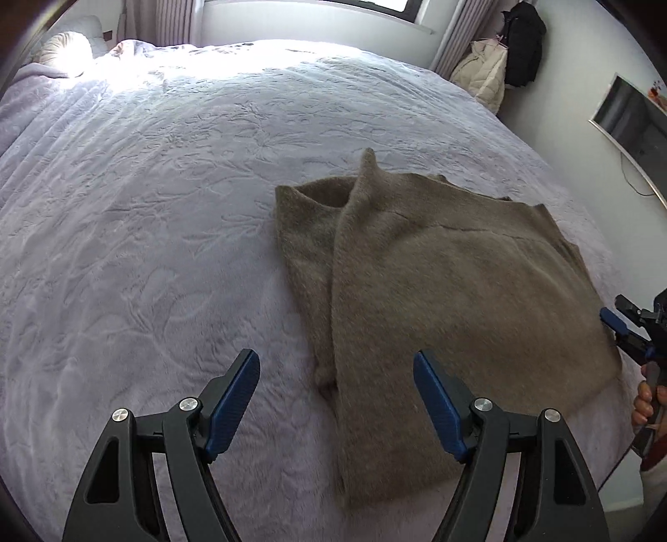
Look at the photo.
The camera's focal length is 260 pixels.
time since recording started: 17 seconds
ok so the fuzzy tan-brown garment near (450,300) and pixel (293,480), which one is further away from the camera in this shot Answer: fuzzy tan-brown garment near (450,300)
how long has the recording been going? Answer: it's been going for 17 seconds.
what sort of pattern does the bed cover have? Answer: it has an embossed pattern of leafy, floral shapes.
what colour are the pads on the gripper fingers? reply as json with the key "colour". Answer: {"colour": "blue"}
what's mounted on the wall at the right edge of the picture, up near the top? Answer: it's a flat screen that looks like a tv.
How far from the camera would you say the pale lilac bedspread near (159,216) is in cm? Answer: 17.6
